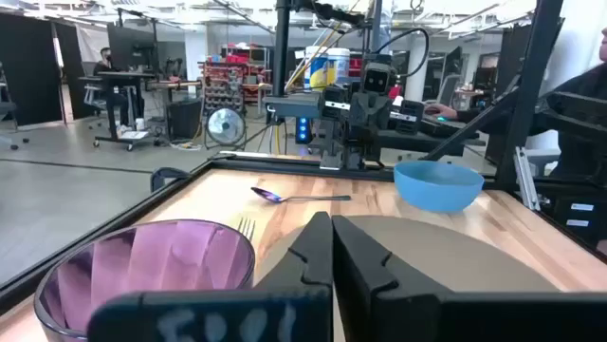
Turned upside down by a half turn, would the image show the bowl seen at x=439, y=193 in its right half?
No
To grab the translucent purple utensil seen at x=266, y=195, should the operator jog the gripper to the left or right, as seen in the camera image?
Left
Which side of the frame should the arm head for if it wants to avoid the bowl seen at x=439, y=193: left or right?
Left
